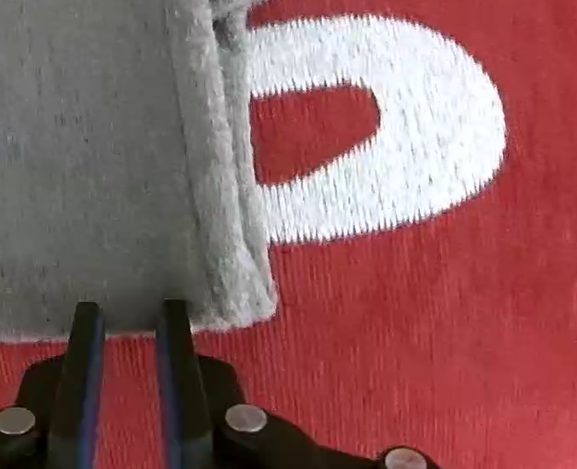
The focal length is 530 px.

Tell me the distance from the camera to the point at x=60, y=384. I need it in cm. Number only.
8.4
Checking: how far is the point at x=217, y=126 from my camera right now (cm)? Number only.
11.5
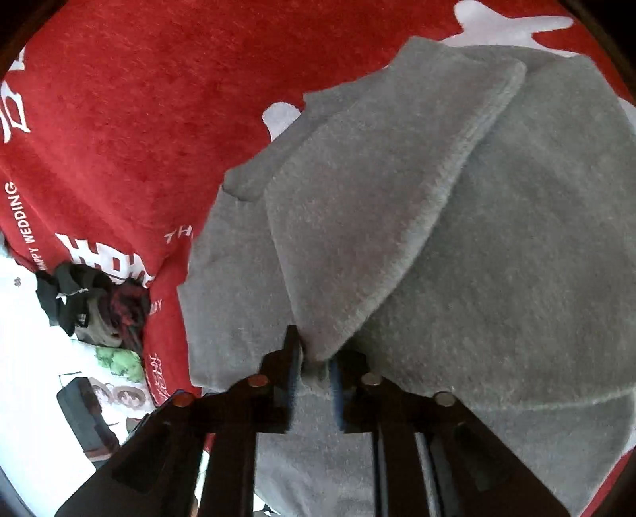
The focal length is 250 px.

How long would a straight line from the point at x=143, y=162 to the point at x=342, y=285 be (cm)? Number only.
21.8
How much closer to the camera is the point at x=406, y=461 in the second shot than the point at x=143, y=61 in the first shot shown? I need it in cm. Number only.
6.8
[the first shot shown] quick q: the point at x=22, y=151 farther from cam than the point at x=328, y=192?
no
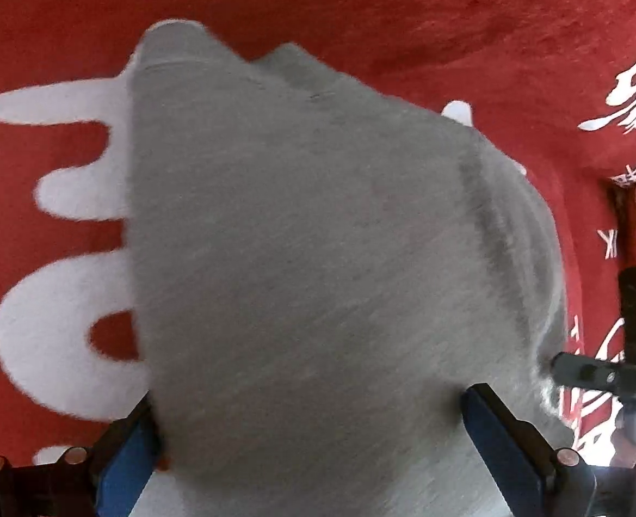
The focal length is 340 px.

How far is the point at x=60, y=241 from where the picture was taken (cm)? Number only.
11.1
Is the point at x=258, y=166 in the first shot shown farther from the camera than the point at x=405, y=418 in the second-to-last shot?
yes
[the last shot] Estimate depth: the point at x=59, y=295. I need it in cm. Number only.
10.6
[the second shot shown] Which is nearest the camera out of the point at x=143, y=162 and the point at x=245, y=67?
point at x=245, y=67
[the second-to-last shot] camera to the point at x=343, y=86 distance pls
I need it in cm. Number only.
14.0
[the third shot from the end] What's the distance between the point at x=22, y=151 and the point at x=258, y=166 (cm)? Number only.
6.1
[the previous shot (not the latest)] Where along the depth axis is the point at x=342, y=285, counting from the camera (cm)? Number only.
12.0
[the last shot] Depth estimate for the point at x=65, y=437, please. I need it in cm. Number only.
9.6
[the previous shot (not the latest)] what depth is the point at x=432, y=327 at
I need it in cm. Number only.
10.5
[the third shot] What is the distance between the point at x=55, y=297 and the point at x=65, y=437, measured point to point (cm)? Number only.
5.9
